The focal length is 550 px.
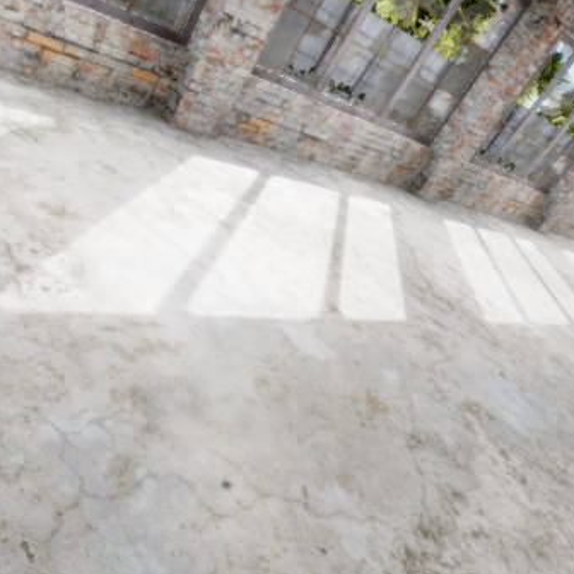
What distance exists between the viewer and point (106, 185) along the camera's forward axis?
3.53m

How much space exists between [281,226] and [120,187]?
58.2 inches

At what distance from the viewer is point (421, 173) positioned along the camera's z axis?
8467 millimetres

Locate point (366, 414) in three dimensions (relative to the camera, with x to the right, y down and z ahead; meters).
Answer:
(0.40, 0.67, 3.03)

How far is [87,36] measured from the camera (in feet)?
14.4

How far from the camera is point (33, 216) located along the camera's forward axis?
2.79m

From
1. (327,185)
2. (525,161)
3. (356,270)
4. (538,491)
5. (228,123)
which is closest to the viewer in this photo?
(538,491)

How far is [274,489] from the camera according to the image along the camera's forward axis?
2.24 metres

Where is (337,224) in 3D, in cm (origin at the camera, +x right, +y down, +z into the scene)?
(46, -63, 544)

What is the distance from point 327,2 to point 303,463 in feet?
79.6

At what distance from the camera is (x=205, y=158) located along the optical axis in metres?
5.02

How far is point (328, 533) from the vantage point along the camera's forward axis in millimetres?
2218

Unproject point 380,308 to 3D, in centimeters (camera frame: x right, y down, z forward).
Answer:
(68, 15, 430)

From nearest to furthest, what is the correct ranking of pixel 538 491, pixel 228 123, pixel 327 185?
pixel 538 491, pixel 228 123, pixel 327 185

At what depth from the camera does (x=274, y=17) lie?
16.7 ft

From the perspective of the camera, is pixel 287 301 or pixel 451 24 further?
pixel 451 24

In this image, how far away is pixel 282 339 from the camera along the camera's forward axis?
3.18 m

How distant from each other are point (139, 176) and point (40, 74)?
59.2 inches

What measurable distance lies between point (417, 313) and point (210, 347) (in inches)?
93.1

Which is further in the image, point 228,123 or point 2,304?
point 228,123

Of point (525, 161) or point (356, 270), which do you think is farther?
point (525, 161)

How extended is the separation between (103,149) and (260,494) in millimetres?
2880

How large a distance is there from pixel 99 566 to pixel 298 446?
1097 millimetres
